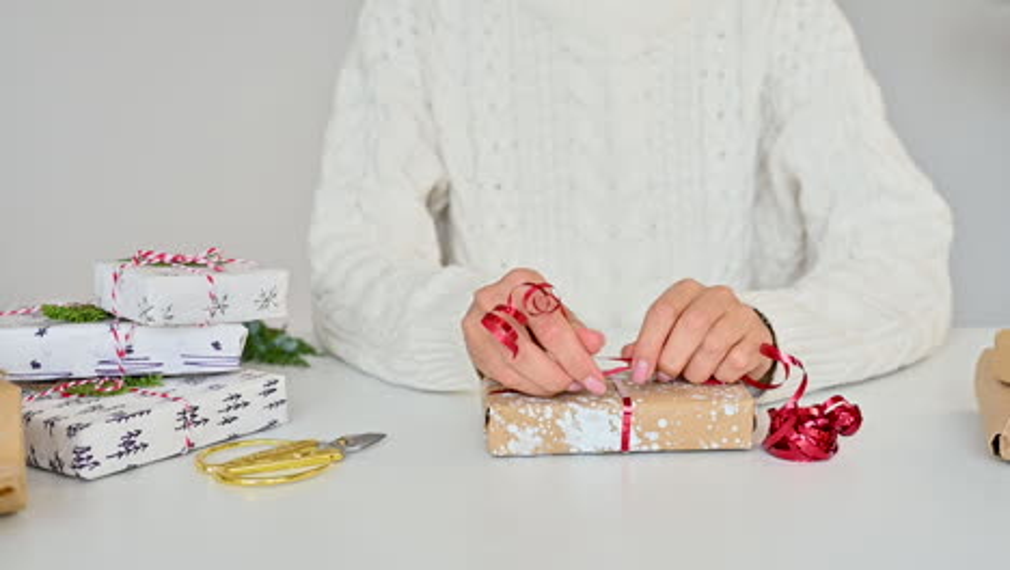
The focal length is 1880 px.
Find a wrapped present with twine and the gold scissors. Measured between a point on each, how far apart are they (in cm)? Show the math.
Wrapped present with twine: pixel (620, 419), depth ~ 118.7 cm
Gold scissors: pixel (281, 458), depth ~ 116.9 cm
Difference across the image ~ 21.3 cm
Depth difference = 118.7 - 116.9 = 1.8 cm
Total distance = sqrt(difference across the image**2 + depth difference**2) = sqrt(21.3**2 + 1.8**2) = 21.4 cm
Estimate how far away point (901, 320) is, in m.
1.475
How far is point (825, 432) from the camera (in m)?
1.185
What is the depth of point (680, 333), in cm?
123.5
